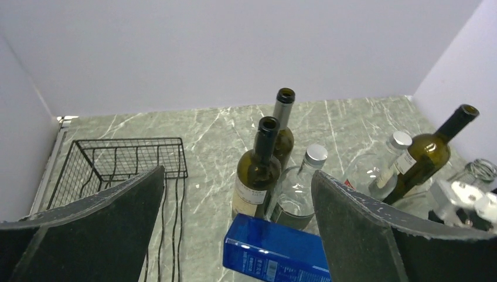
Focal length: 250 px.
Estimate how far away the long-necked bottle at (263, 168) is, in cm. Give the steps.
Physical size ≈ 6.9 cm
Edges: (238, 164), (280, 171)
Size in pixels = sqrt((280 - 238)^2 + (171 - 164)^2) = 43 px
Distance = focal length * physical size / size in pixels = 250 * 6.9 / 43 = 40.1 cm
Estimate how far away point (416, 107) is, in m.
0.896
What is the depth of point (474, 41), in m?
0.726
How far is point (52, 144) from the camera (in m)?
0.678
